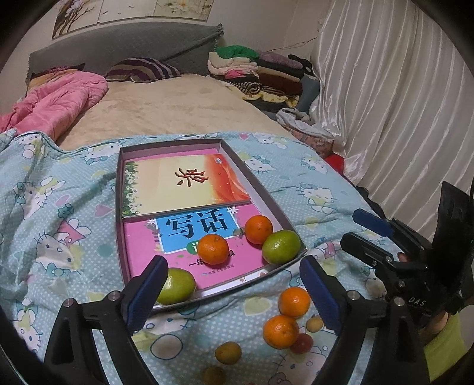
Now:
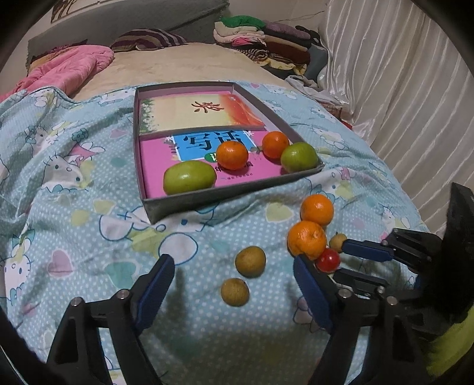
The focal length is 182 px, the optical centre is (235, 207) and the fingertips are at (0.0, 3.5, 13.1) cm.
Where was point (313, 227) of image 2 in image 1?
[287, 324]
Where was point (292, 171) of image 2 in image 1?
[272, 263]
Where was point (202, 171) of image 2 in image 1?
[182, 283]
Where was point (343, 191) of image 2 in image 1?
[326, 269]
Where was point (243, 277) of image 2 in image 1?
[222, 364]
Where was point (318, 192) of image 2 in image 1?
[297, 282]
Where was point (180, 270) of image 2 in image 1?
[170, 363]
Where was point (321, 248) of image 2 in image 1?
[294, 339]
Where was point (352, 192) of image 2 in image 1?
[335, 267]
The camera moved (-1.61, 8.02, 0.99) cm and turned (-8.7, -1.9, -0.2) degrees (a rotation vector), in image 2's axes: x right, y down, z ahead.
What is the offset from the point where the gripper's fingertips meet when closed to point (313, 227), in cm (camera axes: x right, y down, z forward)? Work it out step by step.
Same point in image 1: (287, 324)
Lens distortion: too large to triangulate
Depth ≈ 16.7 cm
Right of the camera ≈ 7.7 cm
Down from the camera ≈ 2.0 cm
Offset = (right, down, depth) - fingertips = (7.7, 2.0, 16.7) - (0.0, 3.5, 13.1) = (7.7, -1.5, 3.6) cm
Would closing now pinch that exact spot? no
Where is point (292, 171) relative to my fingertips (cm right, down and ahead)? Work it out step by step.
Same point in image 1: (272, 263)
Lens distortion: too large to triangulate
Depth ≈ 20.9 cm
Right of the camera ≈ 6.9 cm
Down from the camera ≈ -4.4 cm
Offset = (right, down, depth) - fingertips = (6.9, -4.4, 20.9) - (0.0, 3.5, 13.1) = (6.9, -7.9, 7.8) cm
Would closing now pinch that exact spot? no
